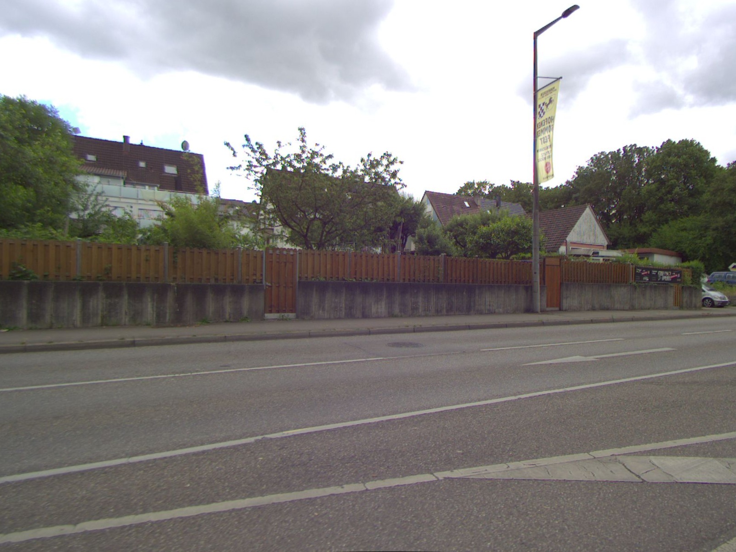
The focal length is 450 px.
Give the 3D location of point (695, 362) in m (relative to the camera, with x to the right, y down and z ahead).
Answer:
(5.90, 1.50, 7.83)

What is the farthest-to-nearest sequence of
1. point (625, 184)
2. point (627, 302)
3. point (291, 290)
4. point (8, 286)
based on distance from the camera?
point (625, 184) → point (627, 302) → point (291, 290) → point (8, 286)

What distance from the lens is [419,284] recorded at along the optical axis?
1579 centimetres

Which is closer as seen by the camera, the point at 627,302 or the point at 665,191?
the point at 627,302

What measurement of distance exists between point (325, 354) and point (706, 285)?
29.7m

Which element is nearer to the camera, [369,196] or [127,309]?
[127,309]

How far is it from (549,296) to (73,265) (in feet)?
55.5

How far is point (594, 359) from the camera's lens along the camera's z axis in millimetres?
8179

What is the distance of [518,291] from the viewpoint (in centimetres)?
1802

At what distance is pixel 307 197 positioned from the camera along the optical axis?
18.7 metres

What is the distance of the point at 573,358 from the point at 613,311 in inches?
450

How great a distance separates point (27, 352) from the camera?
819 centimetres

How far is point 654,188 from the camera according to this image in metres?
59.8

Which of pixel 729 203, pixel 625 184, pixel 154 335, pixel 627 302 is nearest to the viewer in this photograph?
pixel 154 335

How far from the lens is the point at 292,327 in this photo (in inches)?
434

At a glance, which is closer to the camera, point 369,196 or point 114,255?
point 114,255

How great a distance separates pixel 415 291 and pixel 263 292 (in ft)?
17.3

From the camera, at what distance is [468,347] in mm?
9237

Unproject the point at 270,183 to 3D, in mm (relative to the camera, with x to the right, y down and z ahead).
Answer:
(-3608, -3313, 17170)

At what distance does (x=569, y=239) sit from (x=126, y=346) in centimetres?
4288

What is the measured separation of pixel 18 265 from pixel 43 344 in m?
3.44

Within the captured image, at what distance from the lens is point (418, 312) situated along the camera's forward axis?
15.8m

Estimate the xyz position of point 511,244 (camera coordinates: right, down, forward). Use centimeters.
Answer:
(873, -187, 2703)
